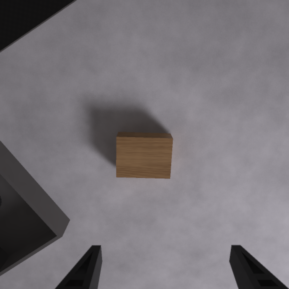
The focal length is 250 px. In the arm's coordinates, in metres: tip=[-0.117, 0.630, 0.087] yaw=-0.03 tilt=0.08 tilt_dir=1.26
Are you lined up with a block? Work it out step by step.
Block: at (144, 155)
Going straight down, the gripper lands at: (151, 151)
Error right in the picture ≈ -0.008 m
Error up in the picture ≈ -0.004 m
Picture right, in the arm's axes = (cos(yaw), sin(yaw)) = (cos(-0.03), sin(-0.03)) = (1.000, -0.030)
Picture up, in the arm's axes = (-sin(yaw), cos(yaw)) = (0.030, 1.000)
Move = error right × picture right + error up × picture up = -0.008 × (1.000, -0.030) + (-0.004) × (0.030, 1.000) = (-0.008, -0.004) m
New position = tip + move = (-0.117, 0.630) + (-0.008, -0.004) = (-0.125, 0.626) m
Length of the move = √((-0.008)² + (-0.004)²) = 0.009 m
Lined up (within 0.02 m)? 0.009 < 0.02, so yes
